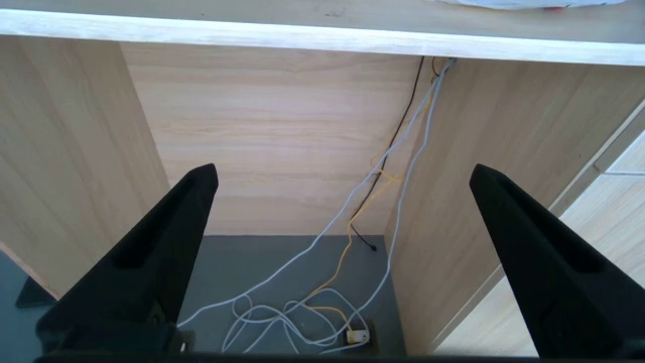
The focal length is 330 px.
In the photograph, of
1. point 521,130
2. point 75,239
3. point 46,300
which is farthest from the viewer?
point 46,300

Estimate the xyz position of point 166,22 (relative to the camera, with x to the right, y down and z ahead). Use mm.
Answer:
(-134, -149, 288)

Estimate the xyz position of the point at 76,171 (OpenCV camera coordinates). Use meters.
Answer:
(-0.478, -0.044, 0.654)

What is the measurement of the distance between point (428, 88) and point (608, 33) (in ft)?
1.71

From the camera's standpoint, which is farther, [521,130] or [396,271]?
[396,271]

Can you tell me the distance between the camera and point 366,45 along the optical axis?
310 millimetres

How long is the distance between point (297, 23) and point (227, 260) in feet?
3.49

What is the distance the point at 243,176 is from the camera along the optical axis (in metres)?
1.06

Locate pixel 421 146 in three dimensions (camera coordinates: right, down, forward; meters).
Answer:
(0.284, -0.132, 0.938)

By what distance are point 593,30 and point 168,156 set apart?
0.98 meters

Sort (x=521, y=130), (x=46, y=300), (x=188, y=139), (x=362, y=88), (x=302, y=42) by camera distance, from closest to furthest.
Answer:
(x=302, y=42)
(x=521, y=130)
(x=362, y=88)
(x=188, y=139)
(x=46, y=300)

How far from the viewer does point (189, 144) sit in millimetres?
962

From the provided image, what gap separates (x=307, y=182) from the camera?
1095 mm

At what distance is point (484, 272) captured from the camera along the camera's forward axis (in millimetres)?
663

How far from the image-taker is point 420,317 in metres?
0.97

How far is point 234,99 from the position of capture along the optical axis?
2.817ft

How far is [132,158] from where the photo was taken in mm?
829

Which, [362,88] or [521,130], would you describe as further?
[362,88]

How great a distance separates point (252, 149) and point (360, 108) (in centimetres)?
33.5

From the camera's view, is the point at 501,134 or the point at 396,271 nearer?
the point at 501,134

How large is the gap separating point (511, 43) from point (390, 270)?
1010mm

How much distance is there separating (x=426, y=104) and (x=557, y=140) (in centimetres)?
42.2

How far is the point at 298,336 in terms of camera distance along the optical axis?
1085 mm
